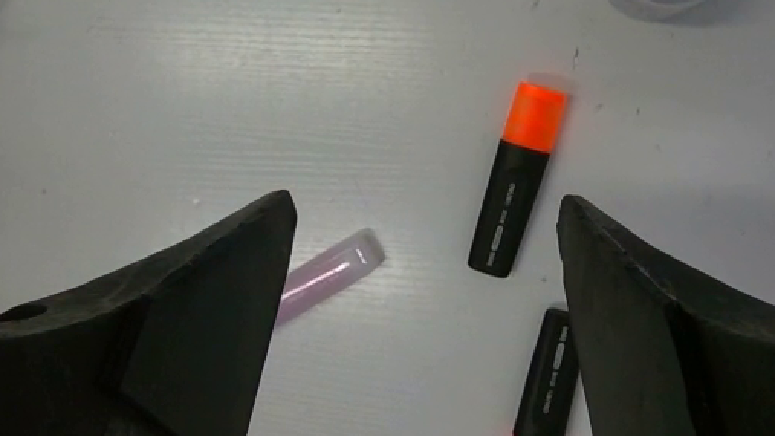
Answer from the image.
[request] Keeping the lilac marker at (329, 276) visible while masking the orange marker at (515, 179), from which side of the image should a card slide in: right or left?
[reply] right
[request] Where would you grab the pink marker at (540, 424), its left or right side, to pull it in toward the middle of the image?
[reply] left
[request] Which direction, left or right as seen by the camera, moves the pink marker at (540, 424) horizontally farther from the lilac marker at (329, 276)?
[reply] right
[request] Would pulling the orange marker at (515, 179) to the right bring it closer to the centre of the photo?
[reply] no
